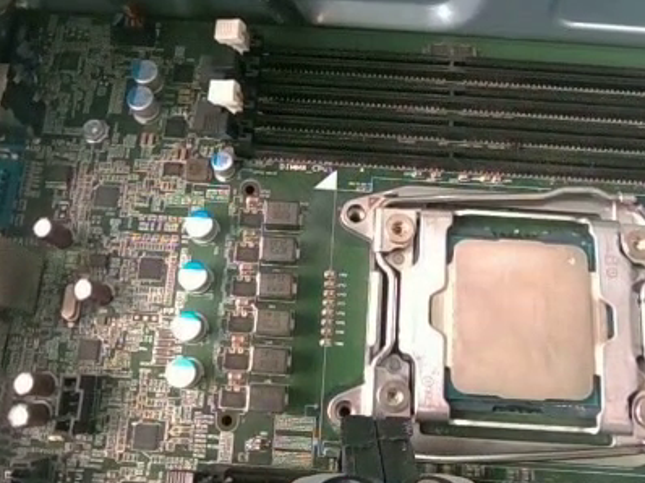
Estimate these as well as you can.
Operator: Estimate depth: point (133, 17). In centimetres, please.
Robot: about 19.1 cm
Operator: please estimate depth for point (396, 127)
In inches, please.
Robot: about 7.7 in
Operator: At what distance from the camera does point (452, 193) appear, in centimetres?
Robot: about 19.0 cm
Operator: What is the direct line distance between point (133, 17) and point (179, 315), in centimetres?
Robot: about 9.1 cm
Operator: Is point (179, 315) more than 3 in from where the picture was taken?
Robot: yes
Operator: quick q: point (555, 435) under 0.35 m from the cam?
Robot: yes
